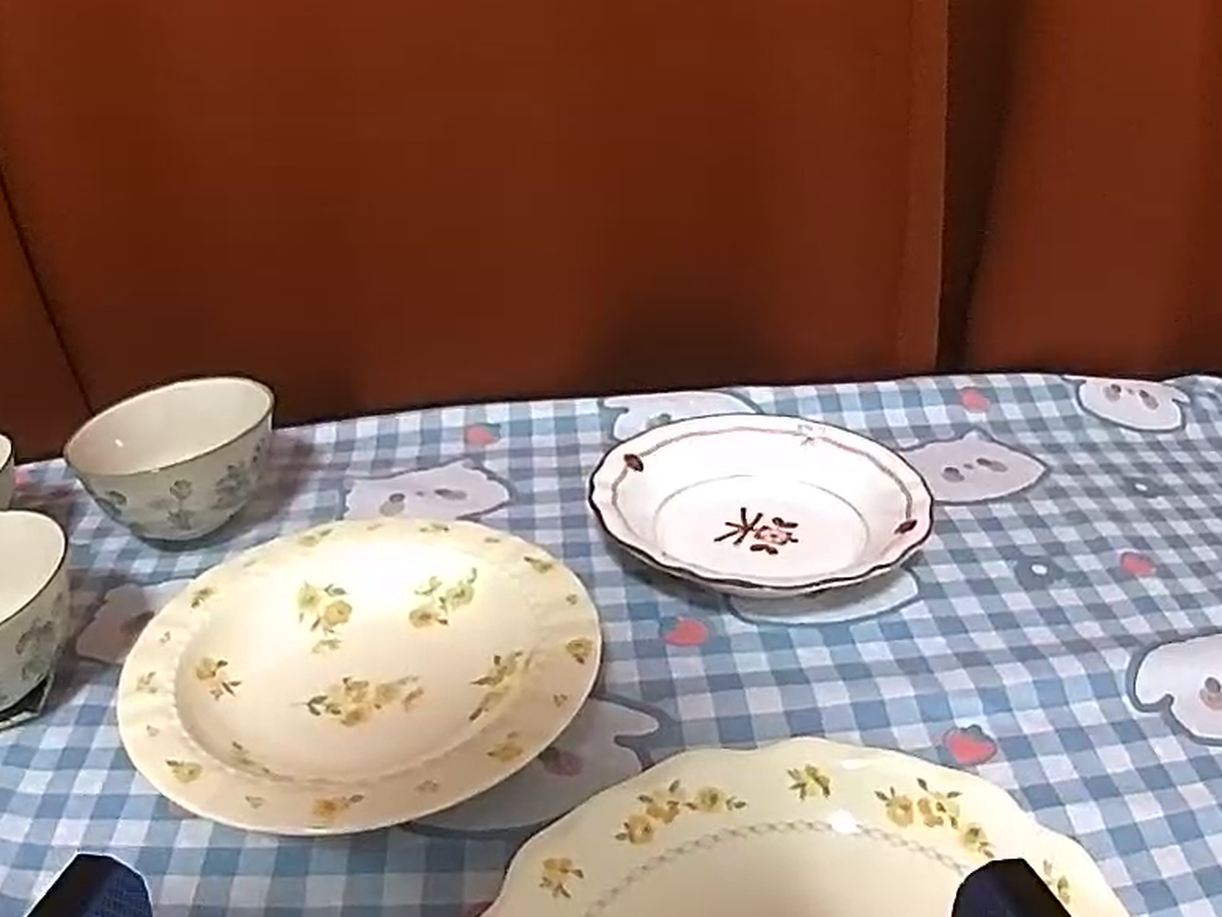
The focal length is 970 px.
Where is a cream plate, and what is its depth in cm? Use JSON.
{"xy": [743, 502], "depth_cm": 52.6}
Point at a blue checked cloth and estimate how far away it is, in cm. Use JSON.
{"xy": [1145, 545], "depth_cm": 48.5}
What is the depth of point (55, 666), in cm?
42.2
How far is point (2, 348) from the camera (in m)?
0.584
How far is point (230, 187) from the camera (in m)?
0.547
